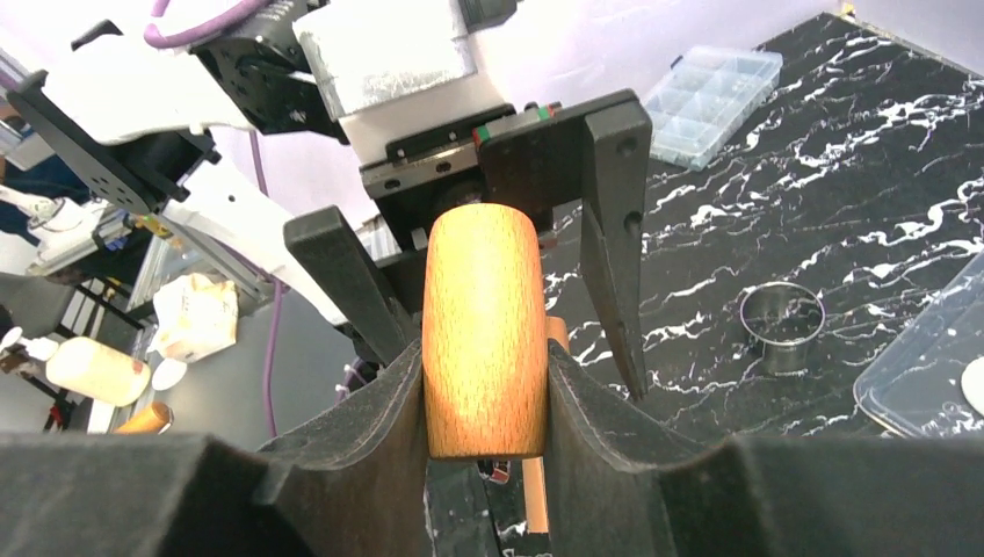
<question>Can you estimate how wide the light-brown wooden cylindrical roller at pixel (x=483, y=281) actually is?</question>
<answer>2.8 cm</answer>
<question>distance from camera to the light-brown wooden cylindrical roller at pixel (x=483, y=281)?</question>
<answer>11.3 cm</answer>
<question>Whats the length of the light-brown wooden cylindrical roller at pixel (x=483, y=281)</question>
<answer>5.7 cm</answer>
